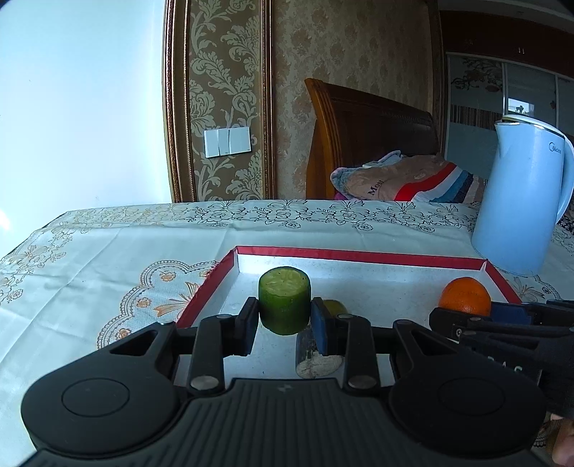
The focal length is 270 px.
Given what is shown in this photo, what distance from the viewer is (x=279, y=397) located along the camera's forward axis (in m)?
0.055

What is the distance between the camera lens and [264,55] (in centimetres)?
80.2

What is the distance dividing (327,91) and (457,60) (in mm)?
2871

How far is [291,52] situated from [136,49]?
636mm

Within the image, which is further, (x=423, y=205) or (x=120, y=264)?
(x=423, y=205)

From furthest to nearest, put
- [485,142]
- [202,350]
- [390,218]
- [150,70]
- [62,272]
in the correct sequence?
[485,142]
[150,70]
[390,218]
[62,272]
[202,350]

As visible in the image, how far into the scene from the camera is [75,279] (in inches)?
11.13

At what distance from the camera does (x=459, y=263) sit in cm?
27.0

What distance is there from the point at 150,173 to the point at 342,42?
114.4 cm

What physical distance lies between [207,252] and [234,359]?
18.9cm

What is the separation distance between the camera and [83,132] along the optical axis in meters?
0.556

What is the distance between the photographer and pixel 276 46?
86.6 centimetres

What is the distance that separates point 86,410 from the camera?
39 millimetres

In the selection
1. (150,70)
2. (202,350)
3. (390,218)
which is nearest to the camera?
(202,350)

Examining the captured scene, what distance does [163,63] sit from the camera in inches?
23.13

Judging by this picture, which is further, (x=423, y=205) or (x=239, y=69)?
(x=239, y=69)

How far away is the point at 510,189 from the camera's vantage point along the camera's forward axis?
27.9 centimetres

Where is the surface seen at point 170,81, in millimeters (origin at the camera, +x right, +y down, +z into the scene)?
(-322, -446, 619)

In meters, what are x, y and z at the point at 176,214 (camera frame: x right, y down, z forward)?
(-0.207, -0.047, 0.488)

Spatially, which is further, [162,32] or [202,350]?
[162,32]

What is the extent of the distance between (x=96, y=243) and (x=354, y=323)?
0.442 m

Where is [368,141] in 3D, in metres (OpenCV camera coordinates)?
(0.440, -0.506, 1.288)

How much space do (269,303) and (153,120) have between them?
73.8 cm
